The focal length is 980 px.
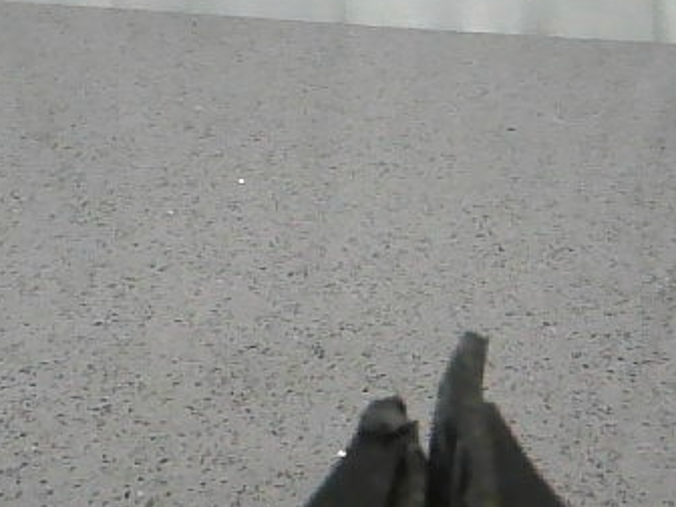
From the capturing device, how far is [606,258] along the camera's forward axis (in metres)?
0.49

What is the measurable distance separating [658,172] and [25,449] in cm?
38.5

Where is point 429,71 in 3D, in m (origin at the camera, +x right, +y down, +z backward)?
(0.066, -0.131, -0.706)

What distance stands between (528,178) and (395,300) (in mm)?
154

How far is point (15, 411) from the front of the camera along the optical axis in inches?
15.41

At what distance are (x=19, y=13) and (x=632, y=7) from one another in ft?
1.56

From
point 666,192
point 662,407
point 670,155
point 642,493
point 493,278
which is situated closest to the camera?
point 642,493

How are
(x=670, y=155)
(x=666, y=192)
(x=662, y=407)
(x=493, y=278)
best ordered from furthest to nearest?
1. (x=670, y=155)
2. (x=666, y=192)
3. (x=493, y=278)
4. (x=662, y=407)

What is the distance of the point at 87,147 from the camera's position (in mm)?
588

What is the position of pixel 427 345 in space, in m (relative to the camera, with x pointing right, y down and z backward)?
(0.039, 0.040, -0.427)

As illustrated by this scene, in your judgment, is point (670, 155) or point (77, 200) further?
point (670, 155)

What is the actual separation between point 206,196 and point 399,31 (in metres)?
0.30

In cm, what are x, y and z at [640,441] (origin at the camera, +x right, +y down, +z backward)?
(11.7, 7.3, -37.5)

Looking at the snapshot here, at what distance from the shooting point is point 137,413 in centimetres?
39.0

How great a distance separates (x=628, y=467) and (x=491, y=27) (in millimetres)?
501

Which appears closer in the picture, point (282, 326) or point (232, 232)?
point (282, 326)

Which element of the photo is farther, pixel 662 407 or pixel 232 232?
pixel 232 232

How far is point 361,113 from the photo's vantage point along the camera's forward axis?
25.21 inches

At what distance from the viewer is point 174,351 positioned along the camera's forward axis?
1.390ft

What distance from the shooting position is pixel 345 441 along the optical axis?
37.5 cm

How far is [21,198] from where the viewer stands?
1.755ft

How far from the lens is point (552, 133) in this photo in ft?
2.04

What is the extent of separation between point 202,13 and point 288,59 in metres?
0.12
